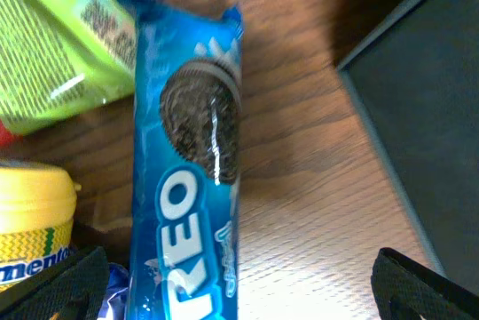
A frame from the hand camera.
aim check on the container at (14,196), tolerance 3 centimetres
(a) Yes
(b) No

(b)

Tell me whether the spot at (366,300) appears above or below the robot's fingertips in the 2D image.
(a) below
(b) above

(a)

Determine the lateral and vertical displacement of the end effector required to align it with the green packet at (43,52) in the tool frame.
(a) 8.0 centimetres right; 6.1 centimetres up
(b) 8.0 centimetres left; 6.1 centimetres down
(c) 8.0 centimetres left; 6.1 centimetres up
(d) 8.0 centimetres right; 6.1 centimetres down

(c)

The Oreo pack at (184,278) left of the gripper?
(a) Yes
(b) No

(a)

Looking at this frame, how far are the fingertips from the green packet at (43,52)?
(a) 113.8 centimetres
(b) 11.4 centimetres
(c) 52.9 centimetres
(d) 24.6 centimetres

(b)

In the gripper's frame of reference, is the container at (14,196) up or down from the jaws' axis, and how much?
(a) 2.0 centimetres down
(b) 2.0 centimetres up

(b)

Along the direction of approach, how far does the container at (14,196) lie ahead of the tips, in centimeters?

0.8 centimetres

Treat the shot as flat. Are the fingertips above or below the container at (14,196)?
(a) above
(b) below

(b)

